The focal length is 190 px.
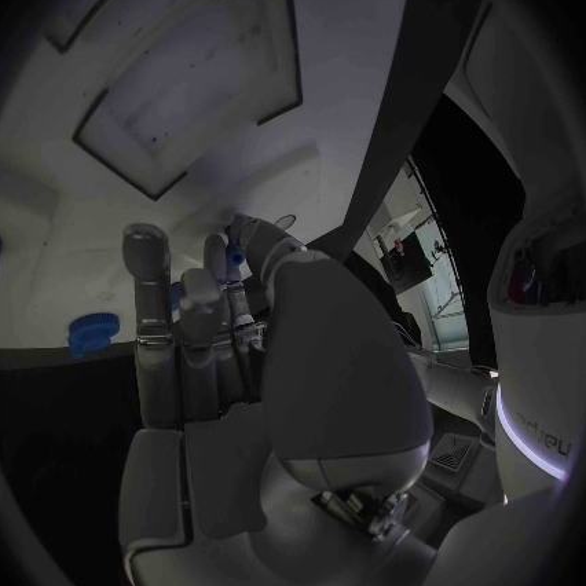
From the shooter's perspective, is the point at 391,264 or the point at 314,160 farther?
the point at 391,264

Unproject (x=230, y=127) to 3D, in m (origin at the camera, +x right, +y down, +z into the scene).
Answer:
(-0.022, -0.048, 0.053)

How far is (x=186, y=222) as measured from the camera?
0.103 meters

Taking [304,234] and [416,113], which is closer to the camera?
[416,113]

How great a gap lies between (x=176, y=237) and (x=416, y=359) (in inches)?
21.51

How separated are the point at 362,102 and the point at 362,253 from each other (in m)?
1.492

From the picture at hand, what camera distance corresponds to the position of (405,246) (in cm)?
144.8

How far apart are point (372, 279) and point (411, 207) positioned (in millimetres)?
665

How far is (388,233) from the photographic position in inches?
57.79

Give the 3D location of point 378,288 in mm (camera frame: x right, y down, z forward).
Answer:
(668, -29, 1351)

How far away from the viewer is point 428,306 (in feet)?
10.184

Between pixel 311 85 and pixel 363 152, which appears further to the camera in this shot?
pixel 363 152

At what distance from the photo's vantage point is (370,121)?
100mm

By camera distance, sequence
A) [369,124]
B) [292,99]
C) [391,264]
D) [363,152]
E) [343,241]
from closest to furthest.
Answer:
1. [292,99]
2. [369,124]
3. [363,152]
4. [343,241]
5. [391,264]

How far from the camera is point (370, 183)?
0.185 metres

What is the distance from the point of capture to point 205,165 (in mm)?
78

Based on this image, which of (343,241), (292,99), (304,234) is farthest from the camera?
(343,241)

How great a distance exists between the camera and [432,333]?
3.140 m

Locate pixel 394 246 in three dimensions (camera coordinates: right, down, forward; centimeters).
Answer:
(92.6, -33.2, 153.2)

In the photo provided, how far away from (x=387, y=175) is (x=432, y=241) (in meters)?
3.139

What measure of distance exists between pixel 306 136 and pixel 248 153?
0.035 m

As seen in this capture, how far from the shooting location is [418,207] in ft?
4.483

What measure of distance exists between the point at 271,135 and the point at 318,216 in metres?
0.118
